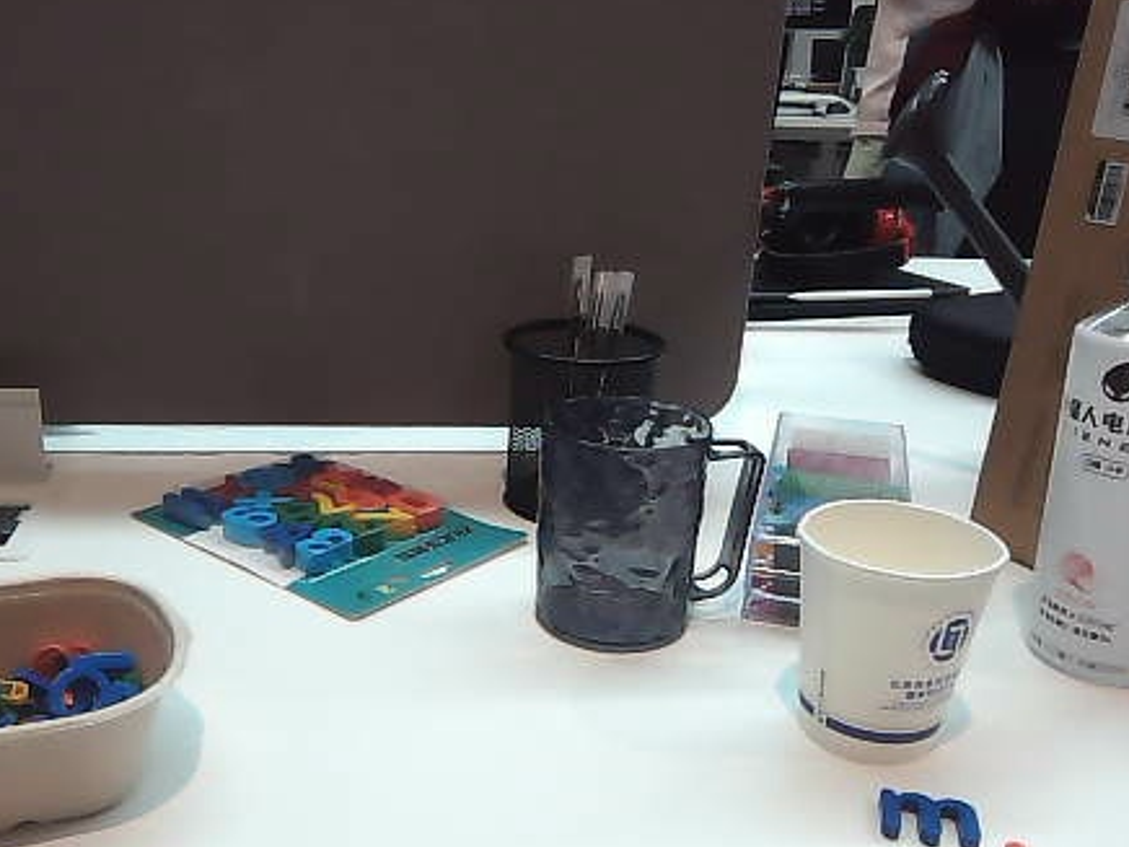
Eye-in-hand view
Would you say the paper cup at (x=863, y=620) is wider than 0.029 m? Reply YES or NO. YES
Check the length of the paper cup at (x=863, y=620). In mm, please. 100 mm
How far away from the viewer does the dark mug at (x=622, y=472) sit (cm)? 49 cm
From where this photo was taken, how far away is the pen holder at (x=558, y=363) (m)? 0.63 m
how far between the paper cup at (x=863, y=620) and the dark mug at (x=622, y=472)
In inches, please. 5 in
